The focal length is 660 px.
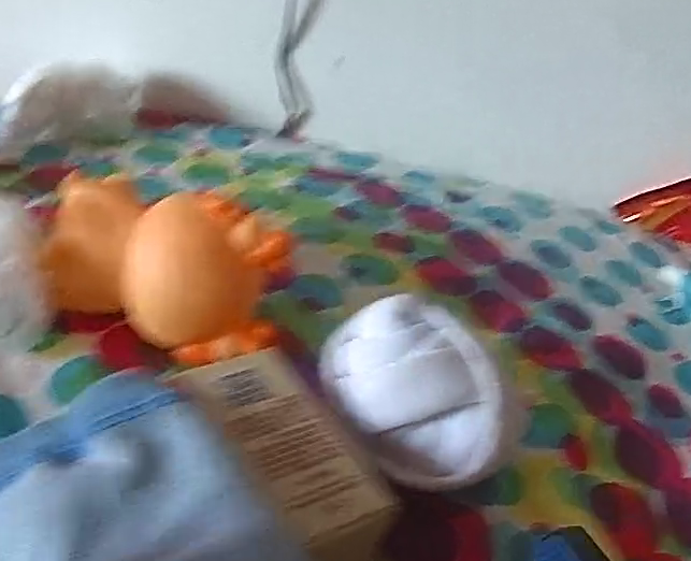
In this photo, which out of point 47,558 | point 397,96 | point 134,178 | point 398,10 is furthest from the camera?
point 397,96

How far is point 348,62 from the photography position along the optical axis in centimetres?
36.1

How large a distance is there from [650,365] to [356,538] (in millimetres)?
182

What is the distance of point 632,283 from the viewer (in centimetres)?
33.1

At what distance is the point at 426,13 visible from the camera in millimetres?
341

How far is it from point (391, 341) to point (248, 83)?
23.9 centimetres

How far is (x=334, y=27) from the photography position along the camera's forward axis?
349 mm

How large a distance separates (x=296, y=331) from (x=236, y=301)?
4.4 cm

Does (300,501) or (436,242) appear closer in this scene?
(300,501)

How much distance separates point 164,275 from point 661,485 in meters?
0.186

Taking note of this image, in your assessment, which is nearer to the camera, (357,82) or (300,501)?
(300,501)

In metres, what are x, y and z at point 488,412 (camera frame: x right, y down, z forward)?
(0.040, 0.035, 0.177)

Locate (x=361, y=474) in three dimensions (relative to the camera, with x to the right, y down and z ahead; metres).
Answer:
(0.005, 0.047, 0.158)

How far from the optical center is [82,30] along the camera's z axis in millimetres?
353

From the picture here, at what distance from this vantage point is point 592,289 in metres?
0.314

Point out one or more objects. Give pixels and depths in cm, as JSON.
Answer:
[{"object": "white sock roll", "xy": [420, 398], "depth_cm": 17.7}, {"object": "folded light-blue cloth", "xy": [152, 559], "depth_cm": 11.4}, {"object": "orange toy duck", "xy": [173, 258], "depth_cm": 19.8}, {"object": "tan box", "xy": [291, 451], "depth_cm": 15.9}]

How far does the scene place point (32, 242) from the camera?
7.66 inches

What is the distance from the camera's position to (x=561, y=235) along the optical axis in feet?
1.161
